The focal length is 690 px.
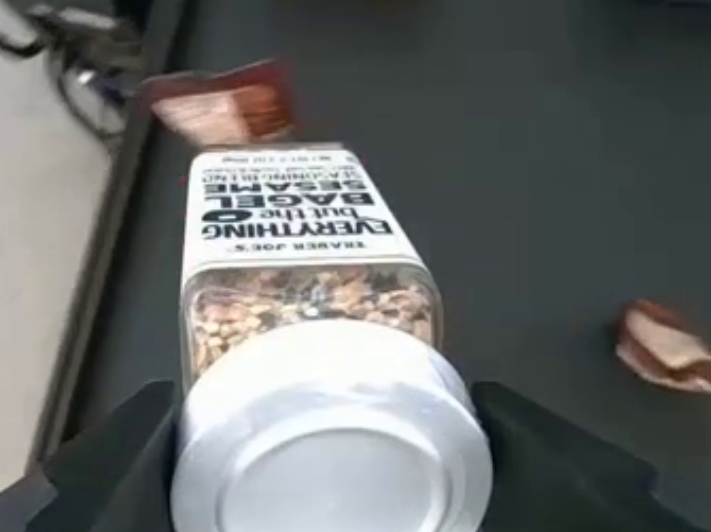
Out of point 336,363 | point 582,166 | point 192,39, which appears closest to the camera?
point 336,363

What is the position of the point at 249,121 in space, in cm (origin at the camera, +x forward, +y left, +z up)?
(41.4, 6.5, 8.6)

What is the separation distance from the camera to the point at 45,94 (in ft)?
4.801

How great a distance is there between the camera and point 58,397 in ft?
1.453

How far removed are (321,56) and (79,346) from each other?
266 mm

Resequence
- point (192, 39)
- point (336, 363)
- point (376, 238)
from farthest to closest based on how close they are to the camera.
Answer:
point (192, 39) → point (376, 238) → point (336, 363)

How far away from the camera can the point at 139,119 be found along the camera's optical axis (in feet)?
1.584

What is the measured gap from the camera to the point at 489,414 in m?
0.100

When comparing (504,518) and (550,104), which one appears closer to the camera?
(504,518)

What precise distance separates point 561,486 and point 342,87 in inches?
17.26

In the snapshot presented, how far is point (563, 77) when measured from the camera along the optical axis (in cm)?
48.0

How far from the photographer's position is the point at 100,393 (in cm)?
46.0

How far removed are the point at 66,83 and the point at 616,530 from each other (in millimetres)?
1158

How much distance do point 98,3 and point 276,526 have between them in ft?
3.052

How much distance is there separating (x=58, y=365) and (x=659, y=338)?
0.371 m

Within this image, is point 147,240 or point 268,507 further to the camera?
point 147,240

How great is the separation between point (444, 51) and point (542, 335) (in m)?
0.204

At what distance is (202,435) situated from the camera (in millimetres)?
85

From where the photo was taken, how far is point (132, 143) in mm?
479

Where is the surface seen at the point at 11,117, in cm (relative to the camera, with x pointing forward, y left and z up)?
(146.0, 76.3, 33.2)

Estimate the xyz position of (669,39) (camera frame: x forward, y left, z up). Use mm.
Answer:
(478, -200, 145)

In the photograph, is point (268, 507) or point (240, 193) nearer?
point (268, 507)

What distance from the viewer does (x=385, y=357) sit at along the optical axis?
0.091 meters
